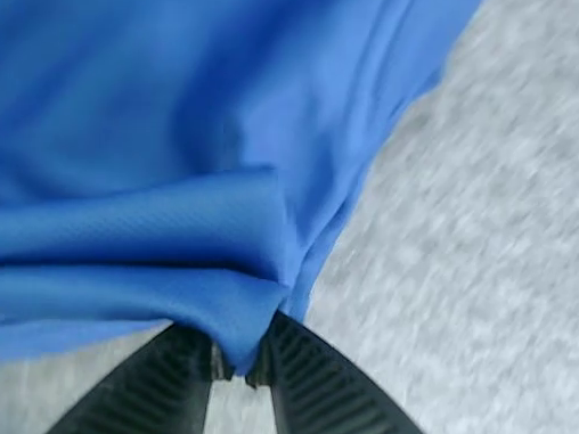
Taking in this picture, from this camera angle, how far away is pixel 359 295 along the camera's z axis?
0.570 ft

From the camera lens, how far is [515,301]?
0.588 ft

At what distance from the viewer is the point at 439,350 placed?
181 millimetres

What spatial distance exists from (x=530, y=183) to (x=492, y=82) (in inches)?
1.43

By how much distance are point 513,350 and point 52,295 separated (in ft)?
0.499

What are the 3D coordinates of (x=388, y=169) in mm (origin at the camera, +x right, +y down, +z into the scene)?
(32, -15, 165)

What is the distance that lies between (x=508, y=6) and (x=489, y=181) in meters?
0.054

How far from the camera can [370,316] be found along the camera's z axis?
17.6 cm

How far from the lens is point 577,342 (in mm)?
185

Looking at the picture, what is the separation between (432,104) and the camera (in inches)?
6.36

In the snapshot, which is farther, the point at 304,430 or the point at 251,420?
the point at 251,420

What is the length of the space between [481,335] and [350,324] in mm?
48

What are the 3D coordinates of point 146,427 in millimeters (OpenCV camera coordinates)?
(-24, 35, 86)

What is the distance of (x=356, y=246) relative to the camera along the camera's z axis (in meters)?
0.170

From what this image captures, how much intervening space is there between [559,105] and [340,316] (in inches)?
3.91

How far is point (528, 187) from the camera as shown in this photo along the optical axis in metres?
0.170

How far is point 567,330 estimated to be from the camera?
18.3cm

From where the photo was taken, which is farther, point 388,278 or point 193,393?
point 388,278

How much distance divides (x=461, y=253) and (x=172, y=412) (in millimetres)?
117

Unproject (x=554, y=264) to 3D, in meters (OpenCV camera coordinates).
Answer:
(0.093, 0.017, 0.177)

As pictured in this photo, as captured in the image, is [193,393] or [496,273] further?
[496,273]
